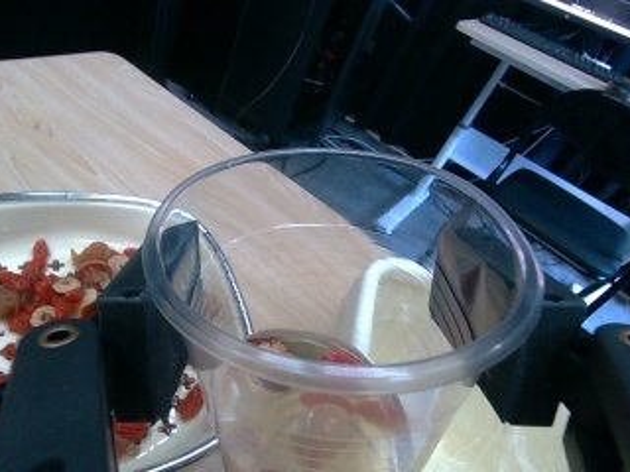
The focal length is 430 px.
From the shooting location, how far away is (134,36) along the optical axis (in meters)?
1.41

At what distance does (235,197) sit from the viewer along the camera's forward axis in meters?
0.12

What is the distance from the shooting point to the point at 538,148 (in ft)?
6.09

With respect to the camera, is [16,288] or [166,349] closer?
[166,349]

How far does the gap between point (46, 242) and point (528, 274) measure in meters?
0.21

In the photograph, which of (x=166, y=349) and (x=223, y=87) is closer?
(x=166, y=349)

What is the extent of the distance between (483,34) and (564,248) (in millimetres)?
630

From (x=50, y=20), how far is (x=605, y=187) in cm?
201.2

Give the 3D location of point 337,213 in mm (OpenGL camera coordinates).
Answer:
(7, 7, -135)

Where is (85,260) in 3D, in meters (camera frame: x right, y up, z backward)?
(-0.114, -0.012, -0.202)

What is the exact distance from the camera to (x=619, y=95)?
116.5 cm

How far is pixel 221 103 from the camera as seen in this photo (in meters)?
1.65

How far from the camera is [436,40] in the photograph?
1.91m

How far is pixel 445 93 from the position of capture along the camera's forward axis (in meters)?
1.98

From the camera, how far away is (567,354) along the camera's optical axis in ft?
0.24

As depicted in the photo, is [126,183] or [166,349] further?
[126,183]

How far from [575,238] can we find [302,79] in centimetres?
99.7

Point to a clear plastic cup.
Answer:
(331, 394)
